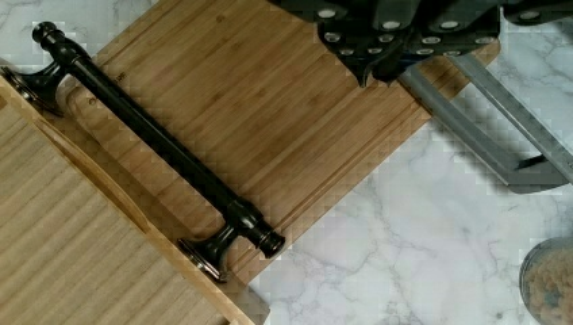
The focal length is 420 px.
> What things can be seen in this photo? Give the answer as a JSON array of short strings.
["black gripper", "wooden board", "wooden panel with a black bar handle", "grey loop-shaped bar", "round container with tan contents", "marble-patterned surface"]
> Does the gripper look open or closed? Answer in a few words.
Closed or nearly closed
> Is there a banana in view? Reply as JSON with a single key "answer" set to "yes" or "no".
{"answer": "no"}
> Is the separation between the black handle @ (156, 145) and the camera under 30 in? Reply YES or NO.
YES
